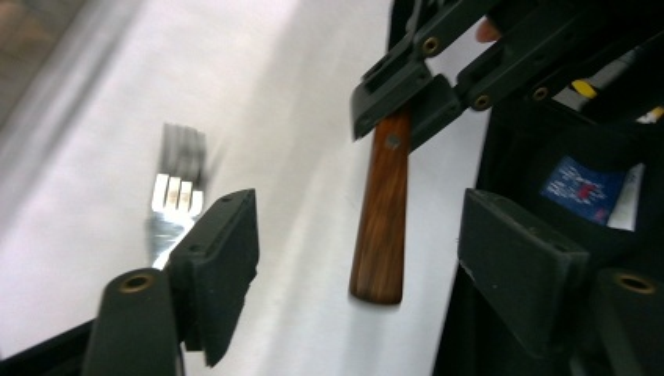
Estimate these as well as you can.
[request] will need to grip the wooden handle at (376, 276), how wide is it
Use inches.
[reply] 0.6 inches
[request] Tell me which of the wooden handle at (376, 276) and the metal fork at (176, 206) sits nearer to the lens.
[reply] the wooden handle
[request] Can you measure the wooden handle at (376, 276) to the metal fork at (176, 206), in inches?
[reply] 4.6 inches
